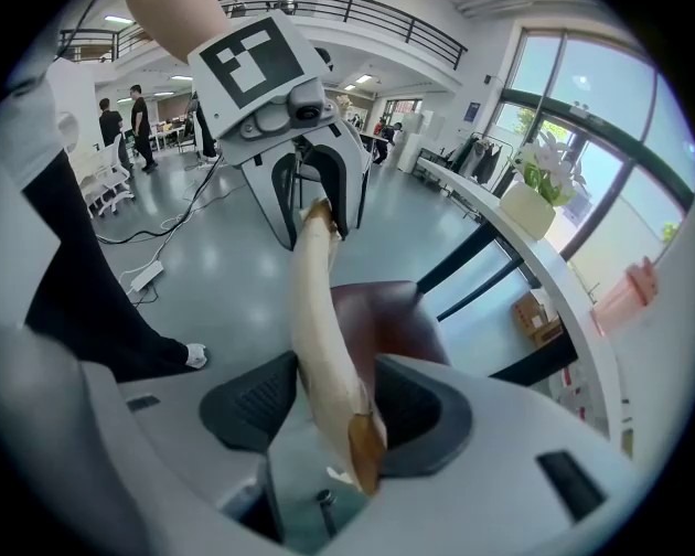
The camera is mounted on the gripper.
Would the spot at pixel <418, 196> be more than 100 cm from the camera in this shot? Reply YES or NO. YES
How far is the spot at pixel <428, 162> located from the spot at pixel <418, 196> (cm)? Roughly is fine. 281
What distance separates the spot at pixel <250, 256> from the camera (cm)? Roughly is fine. 98
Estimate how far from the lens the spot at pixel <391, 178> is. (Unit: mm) 3024
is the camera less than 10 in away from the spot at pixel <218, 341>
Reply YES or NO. NO
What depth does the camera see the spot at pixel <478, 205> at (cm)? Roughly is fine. 22
